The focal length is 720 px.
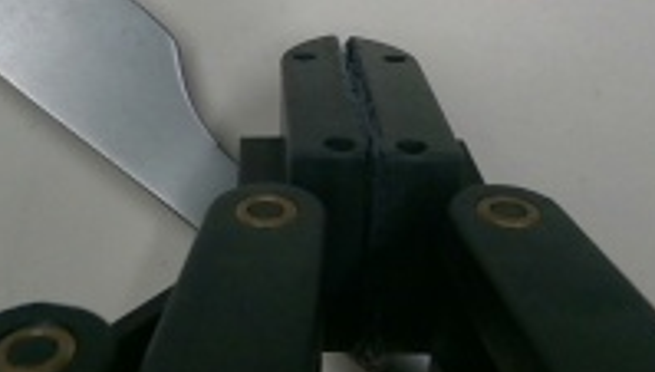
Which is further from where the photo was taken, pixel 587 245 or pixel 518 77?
pixel 518 77

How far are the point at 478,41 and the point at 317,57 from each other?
27mm

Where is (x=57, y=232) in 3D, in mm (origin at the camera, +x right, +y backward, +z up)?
(-41, -106, -7)

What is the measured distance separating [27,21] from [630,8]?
96 mm

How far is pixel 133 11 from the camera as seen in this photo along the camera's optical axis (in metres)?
0.108

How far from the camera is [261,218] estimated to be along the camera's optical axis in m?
0.075

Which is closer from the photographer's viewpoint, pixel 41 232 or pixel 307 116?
pixel 307 116

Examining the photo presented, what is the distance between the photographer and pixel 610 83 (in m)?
0.116

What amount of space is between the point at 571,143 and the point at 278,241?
6.4 centimetres

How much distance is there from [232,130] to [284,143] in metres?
0.022

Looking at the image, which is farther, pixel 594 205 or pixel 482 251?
pixel 594 205

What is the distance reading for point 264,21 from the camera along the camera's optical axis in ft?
0.361

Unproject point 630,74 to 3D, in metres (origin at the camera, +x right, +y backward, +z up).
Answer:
(0.049, -0.116, 0.018)

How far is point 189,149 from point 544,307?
0.205 ft

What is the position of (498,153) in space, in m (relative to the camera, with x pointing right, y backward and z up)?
(0.027, -0.114, 0.005)

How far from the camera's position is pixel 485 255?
7.0 cm

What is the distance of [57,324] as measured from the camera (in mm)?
62

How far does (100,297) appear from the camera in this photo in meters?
0.107

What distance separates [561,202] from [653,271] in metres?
0.018

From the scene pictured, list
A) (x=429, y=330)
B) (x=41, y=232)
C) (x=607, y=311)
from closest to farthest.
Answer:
(x=607, y=311) < (x=429, y=330) < (x=41, y=232)

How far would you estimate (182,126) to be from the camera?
0.356 ft

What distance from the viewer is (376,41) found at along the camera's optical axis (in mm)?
112

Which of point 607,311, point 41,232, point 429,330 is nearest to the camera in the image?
point 607,311
